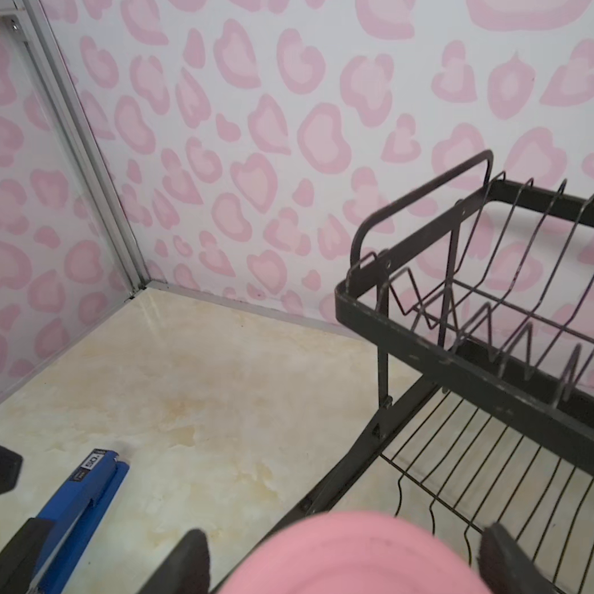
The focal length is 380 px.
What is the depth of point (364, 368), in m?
0.517
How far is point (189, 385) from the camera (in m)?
0.511
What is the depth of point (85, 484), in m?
0.368
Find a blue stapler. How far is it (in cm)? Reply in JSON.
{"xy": [20, 585], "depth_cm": 30.4}
